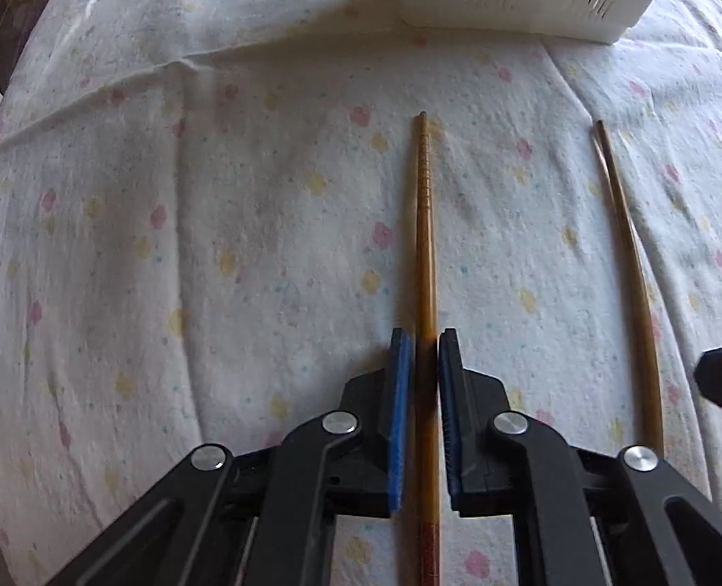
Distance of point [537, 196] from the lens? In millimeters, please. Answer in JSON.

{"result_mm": 147}

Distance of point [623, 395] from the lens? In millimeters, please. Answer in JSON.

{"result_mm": 128}

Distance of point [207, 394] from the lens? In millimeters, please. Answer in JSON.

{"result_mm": 128}

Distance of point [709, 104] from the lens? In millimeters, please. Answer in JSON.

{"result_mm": 169}

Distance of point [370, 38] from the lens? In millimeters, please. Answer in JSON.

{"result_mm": 166}

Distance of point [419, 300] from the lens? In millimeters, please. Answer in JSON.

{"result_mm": 135}

